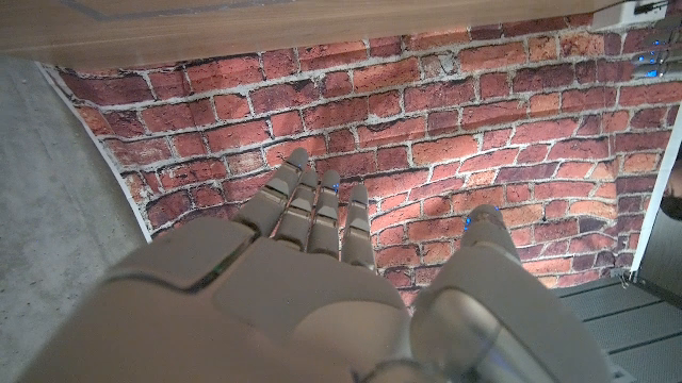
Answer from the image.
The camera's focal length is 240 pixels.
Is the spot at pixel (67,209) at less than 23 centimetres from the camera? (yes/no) No
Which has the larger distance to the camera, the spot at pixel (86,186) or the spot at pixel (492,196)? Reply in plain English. Comparing the spot at pixel (86,186) with the spot at pixel (492,196), the object at greater depth is the spot at pixel (492,196).
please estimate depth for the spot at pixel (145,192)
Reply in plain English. The z-distance from the camera to the spot at pixel (145,192) is 54.1 centimetres.
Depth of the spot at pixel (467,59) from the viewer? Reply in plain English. Seen from the camera, the spot at pixel (467,59) lies at a depth of 61.5 centimetres.
